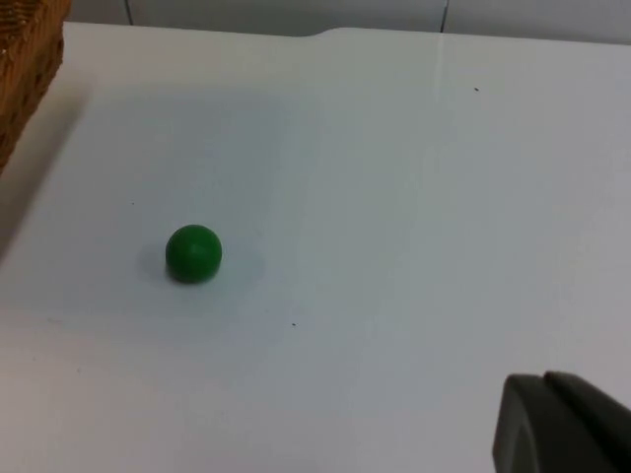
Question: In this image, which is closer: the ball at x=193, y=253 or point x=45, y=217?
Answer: Between the ball at x=193, y=253 and point x=45, y=217, the one closer to the camera is the ball at x=193, y=253.

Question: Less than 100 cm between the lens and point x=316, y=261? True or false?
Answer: true

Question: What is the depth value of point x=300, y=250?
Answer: Point x=300, y=250 is at a depth of 50.3 cm.

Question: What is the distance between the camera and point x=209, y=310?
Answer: Measured from the camera, point x=209, y=310 is 46.1 cm away.

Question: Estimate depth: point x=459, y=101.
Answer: The photo places point x=459, y=101 at a depth of 64.7 cm.

